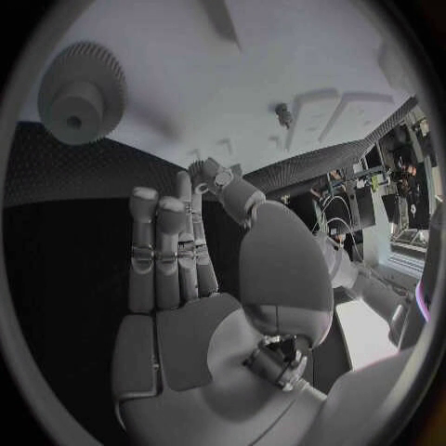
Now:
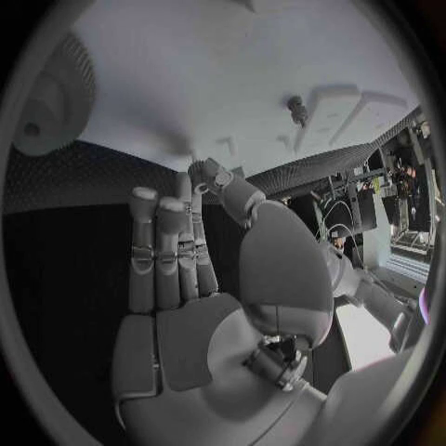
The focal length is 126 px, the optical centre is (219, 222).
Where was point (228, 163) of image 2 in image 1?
[226, 162]
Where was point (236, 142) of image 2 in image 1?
[233, 143]
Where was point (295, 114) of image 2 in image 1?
[281, 118]
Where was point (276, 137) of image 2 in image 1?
[268, 137]
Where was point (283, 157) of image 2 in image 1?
[277, 155]
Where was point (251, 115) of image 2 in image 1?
[245, 120]
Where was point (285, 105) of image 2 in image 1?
[274, 110]
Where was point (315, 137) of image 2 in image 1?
[304, 136]
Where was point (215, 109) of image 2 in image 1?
[215, 116]
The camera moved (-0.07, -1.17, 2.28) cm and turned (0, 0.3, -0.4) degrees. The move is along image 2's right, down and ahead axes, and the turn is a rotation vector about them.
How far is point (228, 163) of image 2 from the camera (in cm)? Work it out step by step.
Same point in image 1: (226, 162)
Lens distortion: too large to triangulate
Depth by eye ≈ 17.6 cm
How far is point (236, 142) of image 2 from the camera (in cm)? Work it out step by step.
Same point in image 1: (233, 143)
Lens distortion: too large to triangulate
Depth by eye ≈ 12.9 cm
